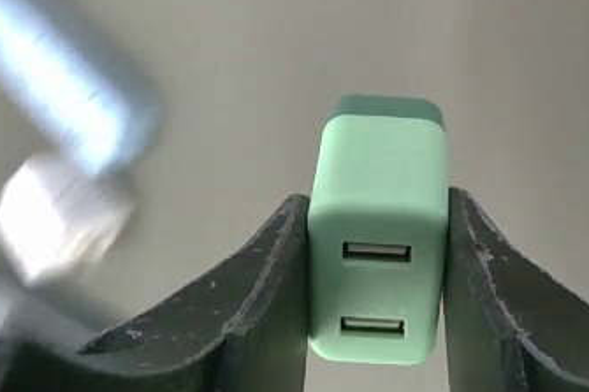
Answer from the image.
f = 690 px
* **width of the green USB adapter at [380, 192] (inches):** 0.9
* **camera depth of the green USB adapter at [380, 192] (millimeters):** 121
